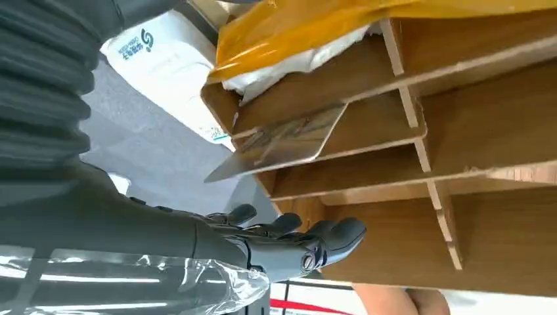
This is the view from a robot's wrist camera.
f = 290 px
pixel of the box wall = (x=342, y=91)
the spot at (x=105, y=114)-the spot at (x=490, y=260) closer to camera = the spot at (x=490, y=260)
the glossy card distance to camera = 0.122 meters
